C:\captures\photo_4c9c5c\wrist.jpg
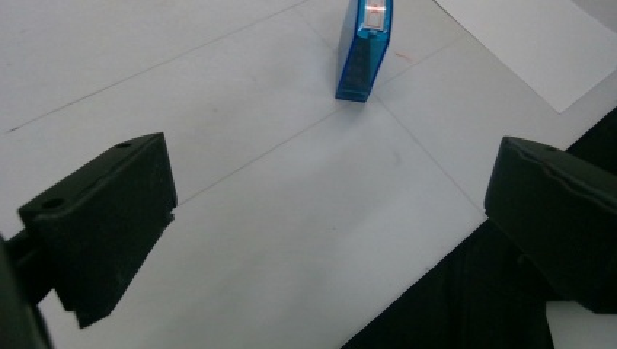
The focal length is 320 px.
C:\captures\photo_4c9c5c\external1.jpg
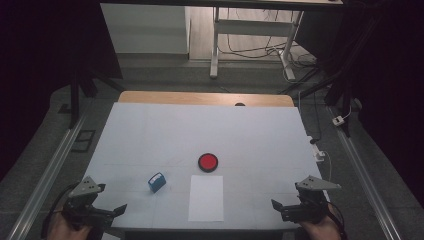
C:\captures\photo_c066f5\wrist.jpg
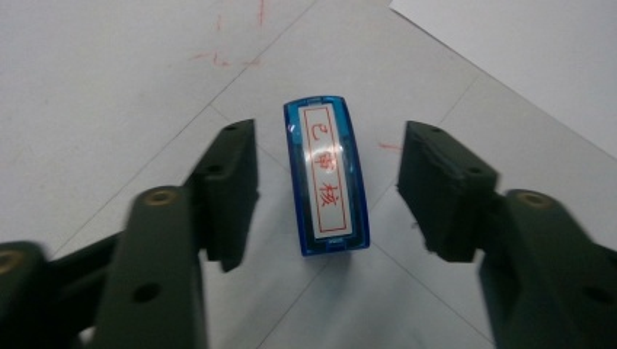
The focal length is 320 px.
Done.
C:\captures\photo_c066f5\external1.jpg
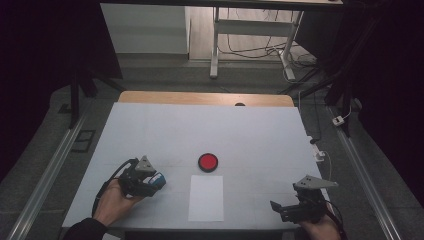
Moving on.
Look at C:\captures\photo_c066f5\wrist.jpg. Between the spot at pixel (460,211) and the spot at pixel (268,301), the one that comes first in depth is the spot at pixel (460,211).
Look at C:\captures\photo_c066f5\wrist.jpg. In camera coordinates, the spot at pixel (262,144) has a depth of 14.8 cm.
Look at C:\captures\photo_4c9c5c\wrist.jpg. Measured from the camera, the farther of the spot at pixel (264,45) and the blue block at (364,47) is the spot at pixel (264,45).
